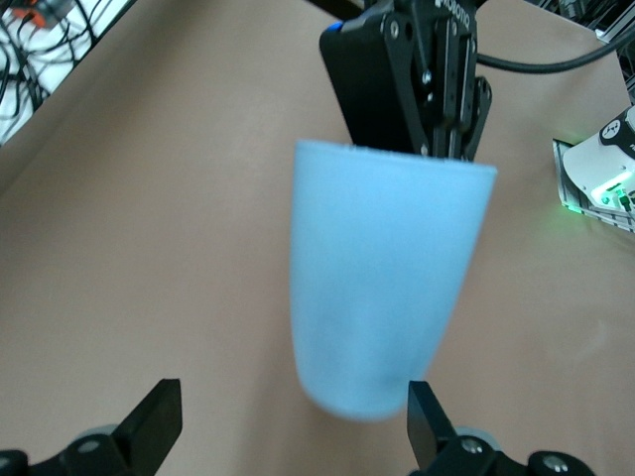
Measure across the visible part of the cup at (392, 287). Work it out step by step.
Physical size ~ 7.8 cm
Endpoints: (290, 273), (457, 297)
Apparent size = sqrt((457 - 290)**2 + (297 - 273)**2) = 169 px
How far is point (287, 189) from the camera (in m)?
0.607
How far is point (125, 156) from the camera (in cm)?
56.1
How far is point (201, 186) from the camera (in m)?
0.570
